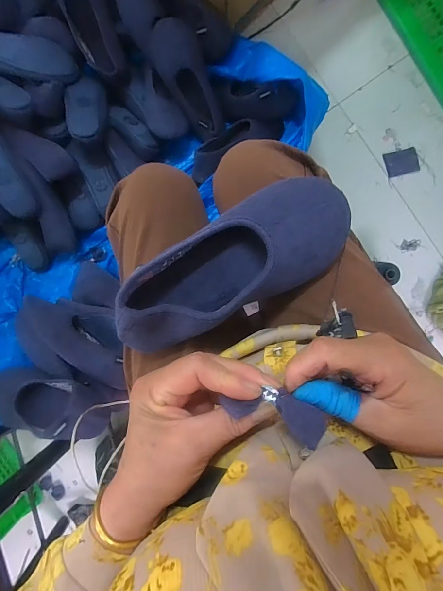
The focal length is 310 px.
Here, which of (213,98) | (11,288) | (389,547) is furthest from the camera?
(11,288)

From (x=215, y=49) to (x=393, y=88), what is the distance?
1.498 feet

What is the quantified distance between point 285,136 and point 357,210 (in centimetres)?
28.2

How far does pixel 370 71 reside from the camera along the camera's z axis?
79.2 centimetres

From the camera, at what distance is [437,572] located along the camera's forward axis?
136 mm

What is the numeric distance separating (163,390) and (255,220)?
172 millimetres

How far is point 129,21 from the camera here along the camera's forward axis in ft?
2.170

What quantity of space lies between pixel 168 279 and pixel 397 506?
0.254 meters

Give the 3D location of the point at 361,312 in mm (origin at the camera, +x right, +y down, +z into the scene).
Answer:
(144, 17, 322)

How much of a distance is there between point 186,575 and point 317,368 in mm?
125

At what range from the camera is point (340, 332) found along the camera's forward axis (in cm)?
23.0

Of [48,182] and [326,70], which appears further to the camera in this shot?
[326,70]

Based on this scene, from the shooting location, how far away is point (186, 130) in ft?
2.487

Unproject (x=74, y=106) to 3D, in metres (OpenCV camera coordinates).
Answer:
(-0.325, -0.416, 0.693)

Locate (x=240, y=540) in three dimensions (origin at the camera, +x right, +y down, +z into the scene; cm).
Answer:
(0.9, 11.9, 15.2)

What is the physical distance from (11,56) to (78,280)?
49.0 centimetres

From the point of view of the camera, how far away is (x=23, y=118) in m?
0.666

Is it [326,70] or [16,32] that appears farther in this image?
[326,70]

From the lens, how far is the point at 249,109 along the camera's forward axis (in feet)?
2.341

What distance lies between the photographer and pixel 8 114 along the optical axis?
2.145ft

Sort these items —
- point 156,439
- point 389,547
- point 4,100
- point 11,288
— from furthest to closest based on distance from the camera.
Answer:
point 11,288 → point 4,100 → point 156,439 → point 389,547

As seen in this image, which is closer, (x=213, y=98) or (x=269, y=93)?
(x=269, y=93)

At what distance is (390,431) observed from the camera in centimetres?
19.7
